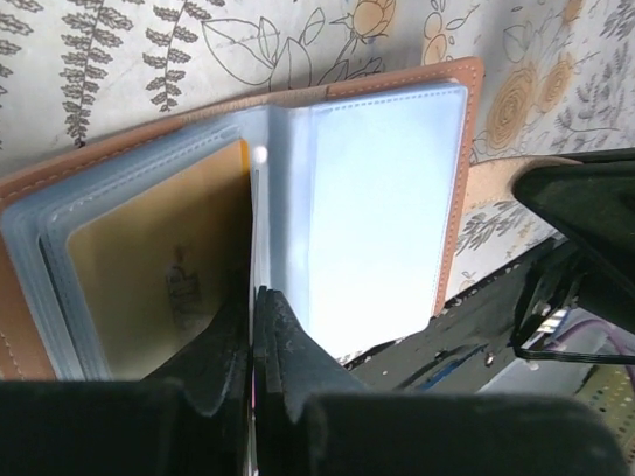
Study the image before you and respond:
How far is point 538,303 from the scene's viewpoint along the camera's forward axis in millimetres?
383

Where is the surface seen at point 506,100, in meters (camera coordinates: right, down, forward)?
(0.084, -0.062, 0.236)

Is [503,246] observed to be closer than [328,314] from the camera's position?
No

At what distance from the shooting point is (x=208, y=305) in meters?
0.14

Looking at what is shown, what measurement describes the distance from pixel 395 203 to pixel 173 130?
3.00 inches

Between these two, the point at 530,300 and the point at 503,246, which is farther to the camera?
the point at 530,300

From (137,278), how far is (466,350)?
0.28 m

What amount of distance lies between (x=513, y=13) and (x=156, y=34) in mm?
157

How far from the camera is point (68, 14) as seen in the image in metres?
0.09

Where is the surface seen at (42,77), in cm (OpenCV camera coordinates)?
(-5.5, -3.2, 9.4)

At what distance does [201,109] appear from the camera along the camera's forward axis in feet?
0.40

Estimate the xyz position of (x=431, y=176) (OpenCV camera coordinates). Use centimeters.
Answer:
(3.6, -2.0, 16.6)

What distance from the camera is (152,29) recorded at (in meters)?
0.11

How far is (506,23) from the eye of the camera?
8.16 inches

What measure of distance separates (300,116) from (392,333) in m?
0.10

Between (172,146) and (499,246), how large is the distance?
0.25 meters

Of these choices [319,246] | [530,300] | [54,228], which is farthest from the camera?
[530,300]

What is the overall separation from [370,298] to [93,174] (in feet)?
0.35

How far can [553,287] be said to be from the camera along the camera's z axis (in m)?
0.40

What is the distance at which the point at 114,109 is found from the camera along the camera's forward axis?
0.11 m

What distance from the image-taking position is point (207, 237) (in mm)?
127

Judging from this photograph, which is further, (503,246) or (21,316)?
(503,246)

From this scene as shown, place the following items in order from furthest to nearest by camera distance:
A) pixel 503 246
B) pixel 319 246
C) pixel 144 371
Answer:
pixel 503 246
pixel 319 246
pixel 144 371
